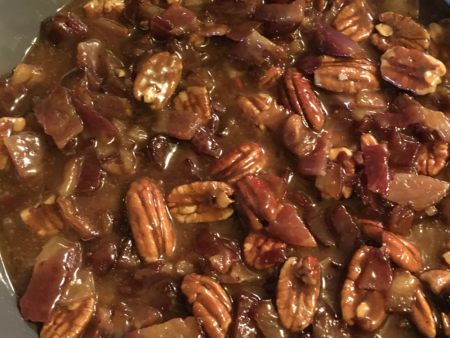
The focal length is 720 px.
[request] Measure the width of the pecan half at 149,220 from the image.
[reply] 1.6 cm
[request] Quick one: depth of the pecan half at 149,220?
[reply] 28.6 cm.
